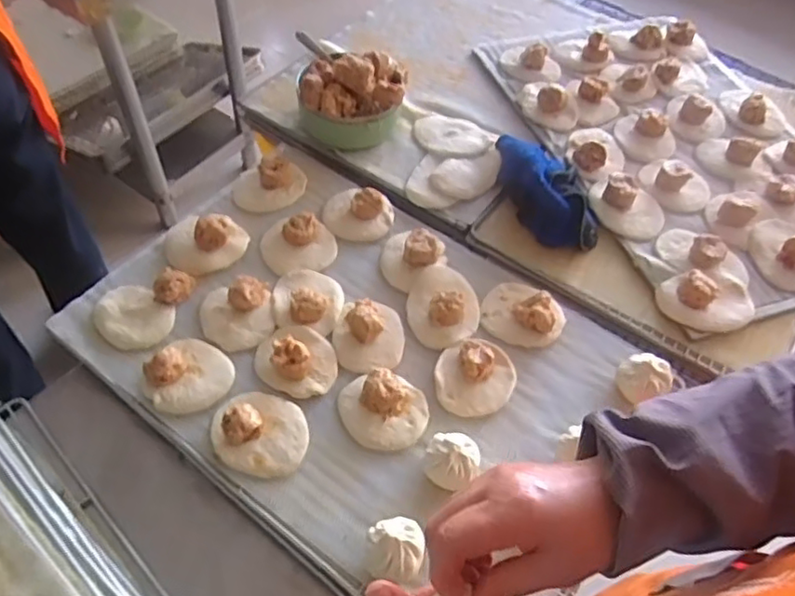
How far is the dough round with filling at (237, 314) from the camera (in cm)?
70.8
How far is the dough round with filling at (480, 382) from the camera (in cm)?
68.2
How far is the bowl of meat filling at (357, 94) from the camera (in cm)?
88.0
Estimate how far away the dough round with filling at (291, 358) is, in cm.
67.9
